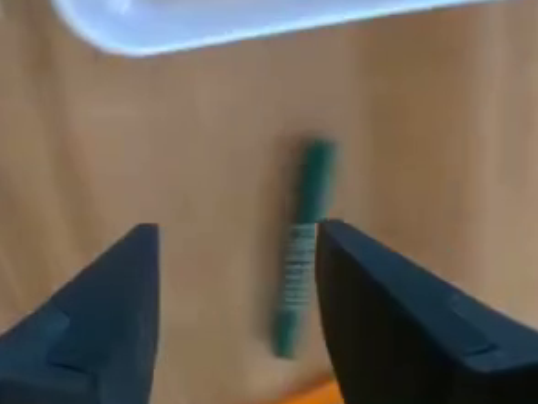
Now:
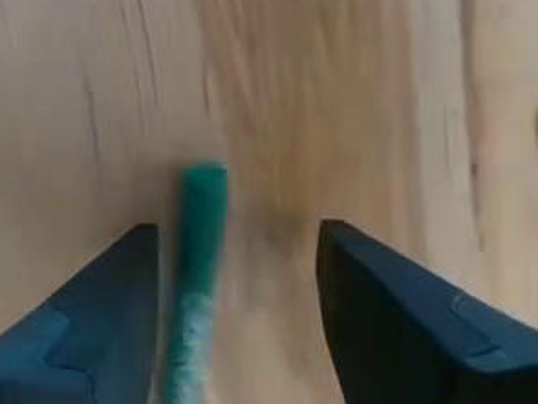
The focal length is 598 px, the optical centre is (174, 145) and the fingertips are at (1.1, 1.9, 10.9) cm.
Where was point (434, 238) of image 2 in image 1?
[487, 223]
